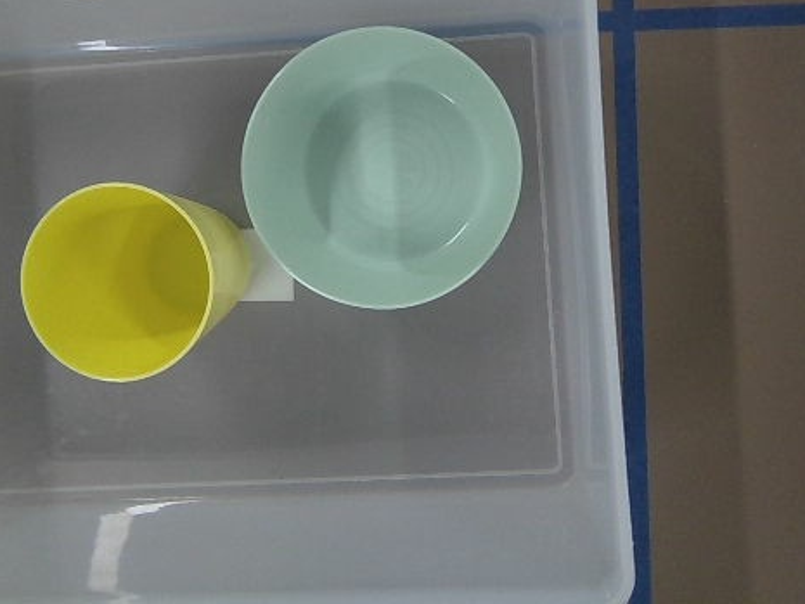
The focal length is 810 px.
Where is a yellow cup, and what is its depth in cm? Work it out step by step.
Pixel: (132, 267)
Opposite edges: (57, 204), (194, 341)
Span in the image = √((194 - 57)² + (341 - 204)²) = 194 px
Physical span ≈ 8.4 cm
Distance from the camera = focal length · physical span / span in the image = 810 · 8.4 / 194 = 35.1 cm
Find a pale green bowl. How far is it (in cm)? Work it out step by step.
Pixel: (381, 158)
Opposite edges: (241, 167), (521, 167)
Span in the image = 521 - 241 = 280 px
Physical span ≈ 12.0 cm
Distance from the camera = focal length · physical span / span in the image = 810 · 12.0 / 280 = 34.7 cm
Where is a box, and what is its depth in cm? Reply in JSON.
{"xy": [336, 452], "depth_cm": 38.7}
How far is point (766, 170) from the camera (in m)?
0.375
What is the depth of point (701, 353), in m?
0.377
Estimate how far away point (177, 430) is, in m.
0.392
